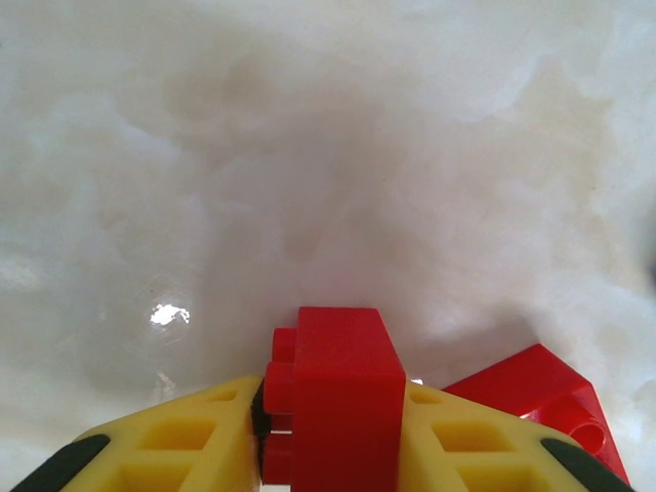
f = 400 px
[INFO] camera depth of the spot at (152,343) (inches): 3.8
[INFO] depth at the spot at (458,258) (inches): 3.8
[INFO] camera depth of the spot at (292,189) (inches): 3.6
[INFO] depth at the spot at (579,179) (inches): 3.7
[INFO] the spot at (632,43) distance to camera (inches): 3.5
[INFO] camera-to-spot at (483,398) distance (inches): 3.7
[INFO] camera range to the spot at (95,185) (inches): 3.5
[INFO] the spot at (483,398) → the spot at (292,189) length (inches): 2.6
